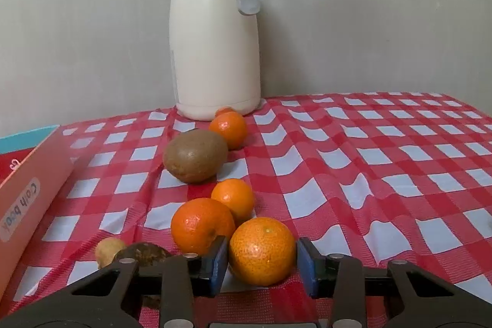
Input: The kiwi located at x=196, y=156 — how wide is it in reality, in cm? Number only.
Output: 6.0
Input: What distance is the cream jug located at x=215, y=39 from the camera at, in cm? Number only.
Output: 33.6
